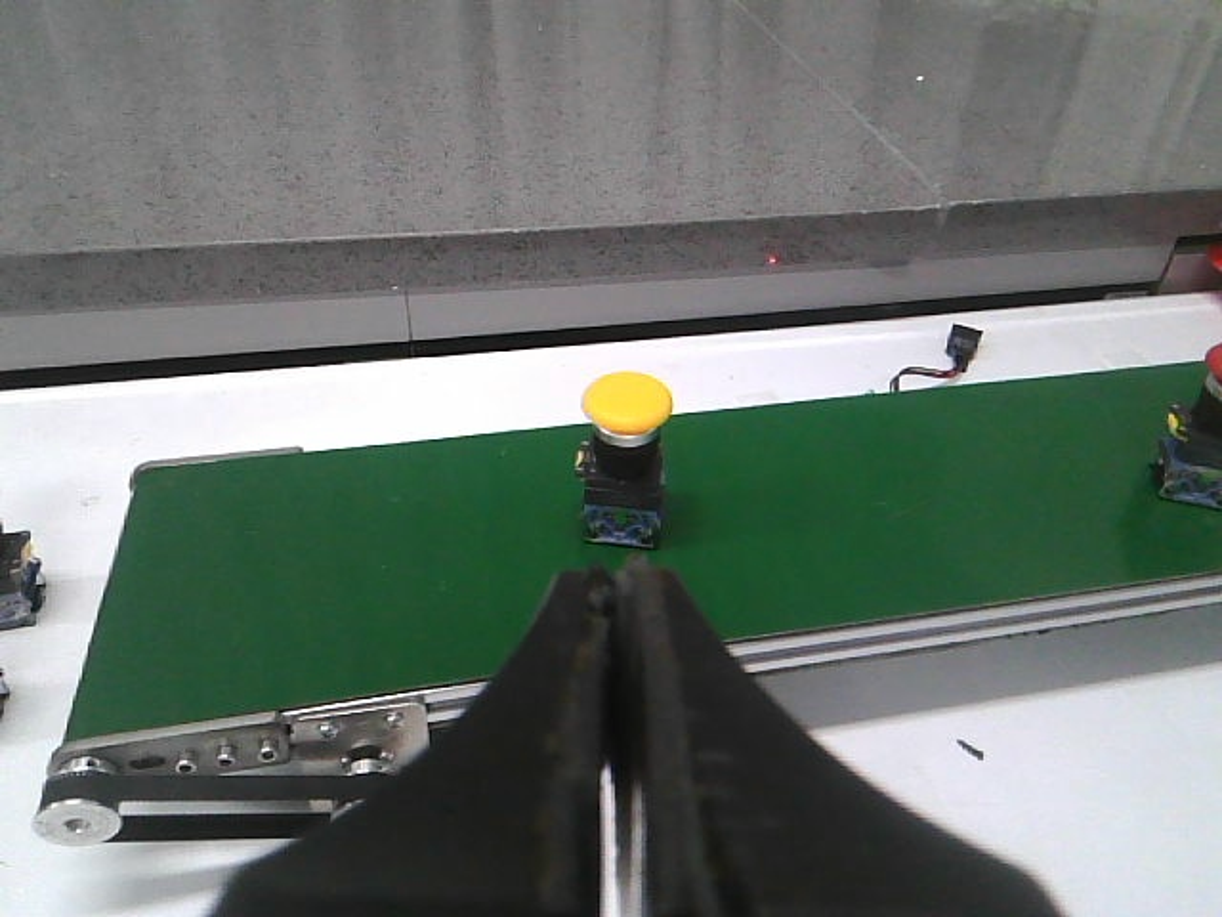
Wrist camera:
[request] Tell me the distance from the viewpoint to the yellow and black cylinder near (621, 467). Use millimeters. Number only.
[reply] 394
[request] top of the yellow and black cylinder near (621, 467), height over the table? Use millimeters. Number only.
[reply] 143
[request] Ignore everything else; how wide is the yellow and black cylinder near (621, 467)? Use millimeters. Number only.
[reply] 37
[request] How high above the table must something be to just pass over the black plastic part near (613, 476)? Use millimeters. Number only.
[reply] 122
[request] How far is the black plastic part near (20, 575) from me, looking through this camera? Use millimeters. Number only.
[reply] 447
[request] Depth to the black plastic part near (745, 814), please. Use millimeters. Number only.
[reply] 65
